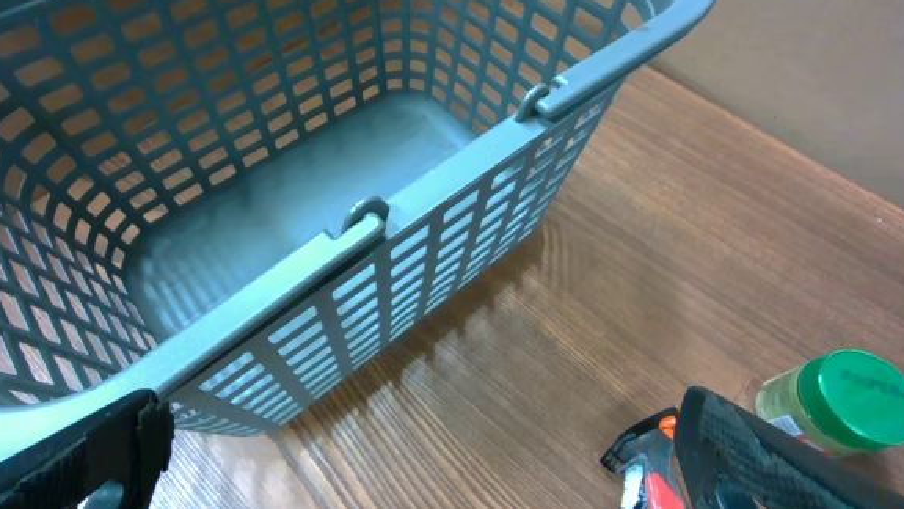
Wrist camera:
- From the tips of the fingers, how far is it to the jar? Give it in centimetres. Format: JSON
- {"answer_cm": 39.6}
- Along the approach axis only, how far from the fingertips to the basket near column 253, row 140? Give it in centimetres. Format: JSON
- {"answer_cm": 40.9}
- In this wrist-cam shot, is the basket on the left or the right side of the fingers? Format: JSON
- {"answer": "left"}
